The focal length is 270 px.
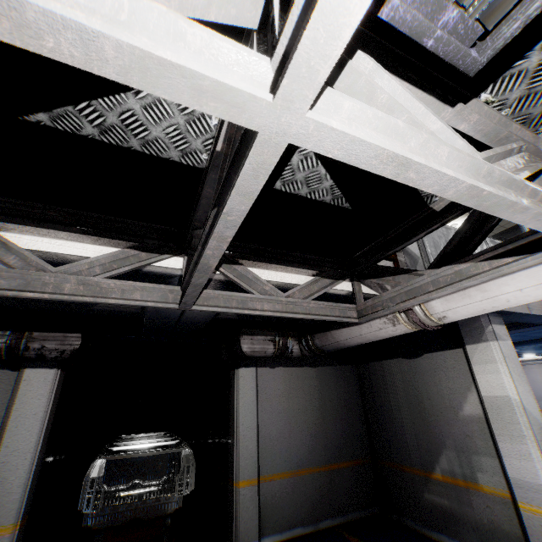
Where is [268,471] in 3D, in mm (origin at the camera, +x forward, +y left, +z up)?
(5789, 63, -4278)

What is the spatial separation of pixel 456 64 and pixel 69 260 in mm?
2870

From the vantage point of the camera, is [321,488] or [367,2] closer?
[367,2]

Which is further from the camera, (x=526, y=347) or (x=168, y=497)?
(x=526, y=347)

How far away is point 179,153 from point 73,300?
1381mm

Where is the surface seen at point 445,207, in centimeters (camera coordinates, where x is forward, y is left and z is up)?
(241, -155, 56)

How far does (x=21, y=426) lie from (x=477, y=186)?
6.53 m

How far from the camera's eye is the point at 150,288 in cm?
236

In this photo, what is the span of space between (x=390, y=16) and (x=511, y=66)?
1034mm

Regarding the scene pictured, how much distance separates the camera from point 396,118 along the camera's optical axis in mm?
1105

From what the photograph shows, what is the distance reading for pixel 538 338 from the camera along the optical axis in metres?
8.99

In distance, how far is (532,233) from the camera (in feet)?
5.86

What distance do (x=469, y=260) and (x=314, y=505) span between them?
6437 millimetres

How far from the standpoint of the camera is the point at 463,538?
4.79 m

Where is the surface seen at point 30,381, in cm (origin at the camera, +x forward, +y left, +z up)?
(464, 412, -189)

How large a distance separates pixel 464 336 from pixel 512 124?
430 cm

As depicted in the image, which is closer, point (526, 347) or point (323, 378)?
point (323, 378)

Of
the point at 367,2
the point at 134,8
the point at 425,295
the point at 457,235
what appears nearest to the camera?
the point at 367,2

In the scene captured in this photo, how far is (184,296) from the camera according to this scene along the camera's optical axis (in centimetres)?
212

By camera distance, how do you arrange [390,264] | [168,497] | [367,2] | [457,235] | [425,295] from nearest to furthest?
[367,2] → [457,235] → [425,295] → [390,264] → [168,497]

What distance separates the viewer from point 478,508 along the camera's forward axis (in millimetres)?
4641

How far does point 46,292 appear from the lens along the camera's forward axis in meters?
2.05

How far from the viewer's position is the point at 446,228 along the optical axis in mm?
5016
